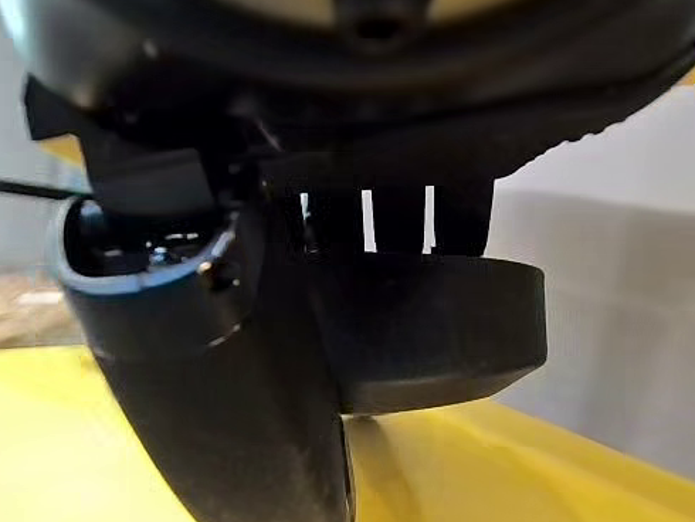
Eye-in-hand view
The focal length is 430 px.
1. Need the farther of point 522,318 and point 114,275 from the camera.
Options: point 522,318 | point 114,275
point 522,318
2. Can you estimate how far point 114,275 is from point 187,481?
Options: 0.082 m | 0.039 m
0.039 m
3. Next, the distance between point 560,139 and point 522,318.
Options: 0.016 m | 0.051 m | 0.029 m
0.051 m
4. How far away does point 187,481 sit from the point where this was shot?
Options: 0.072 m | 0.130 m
0.072 m
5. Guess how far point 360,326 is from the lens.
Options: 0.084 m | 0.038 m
0.084 m
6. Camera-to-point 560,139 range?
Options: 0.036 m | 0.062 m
0.062 m
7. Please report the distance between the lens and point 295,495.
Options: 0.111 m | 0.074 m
0.074 m
